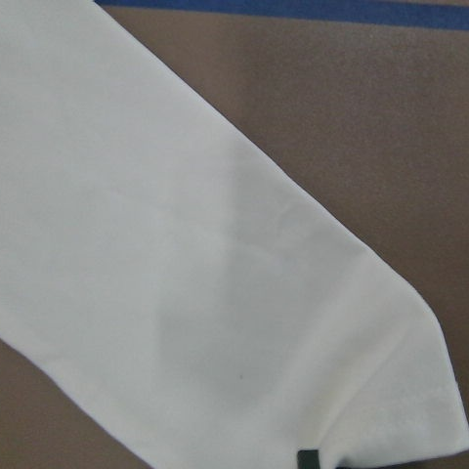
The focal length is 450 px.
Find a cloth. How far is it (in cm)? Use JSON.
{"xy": [194, 300], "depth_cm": 18.7}
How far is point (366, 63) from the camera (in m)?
0.188
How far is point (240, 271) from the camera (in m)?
0.187
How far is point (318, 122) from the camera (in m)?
0.188
